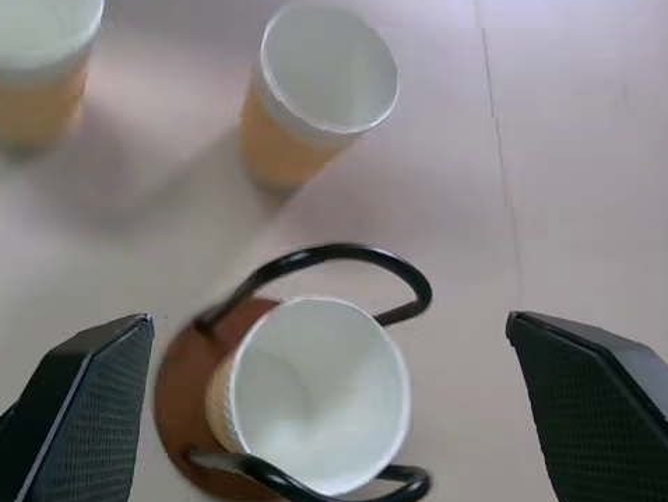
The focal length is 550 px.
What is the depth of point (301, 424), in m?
0.29
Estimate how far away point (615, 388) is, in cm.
7.2
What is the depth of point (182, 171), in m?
0.32
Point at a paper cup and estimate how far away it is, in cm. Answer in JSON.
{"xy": [324, 81], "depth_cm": 30.6}
